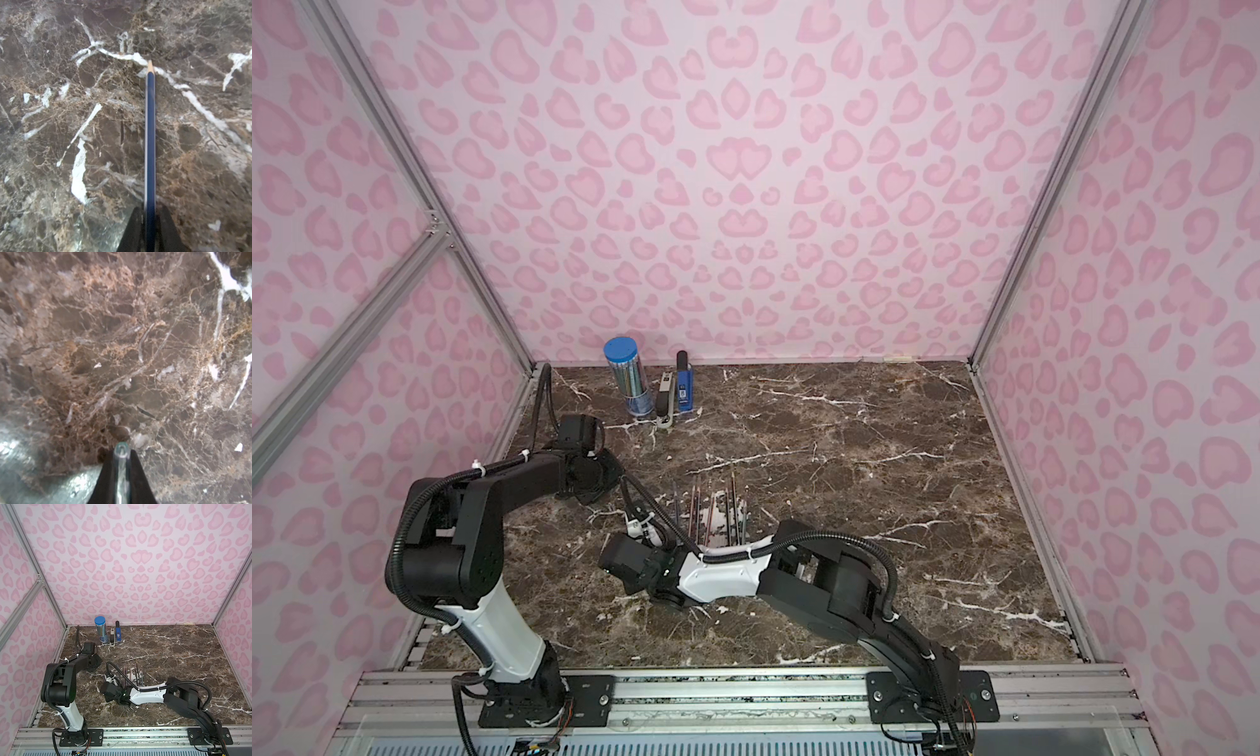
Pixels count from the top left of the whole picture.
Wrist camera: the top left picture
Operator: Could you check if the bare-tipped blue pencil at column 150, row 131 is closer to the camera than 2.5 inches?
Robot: no
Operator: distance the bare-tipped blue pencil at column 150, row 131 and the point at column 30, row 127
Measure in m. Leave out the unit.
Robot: 0.108
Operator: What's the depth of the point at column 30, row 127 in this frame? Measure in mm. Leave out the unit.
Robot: 151
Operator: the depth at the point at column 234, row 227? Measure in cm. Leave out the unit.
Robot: 8.1
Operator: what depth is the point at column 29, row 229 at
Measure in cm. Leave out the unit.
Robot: 12.5
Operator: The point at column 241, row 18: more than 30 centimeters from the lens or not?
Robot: no
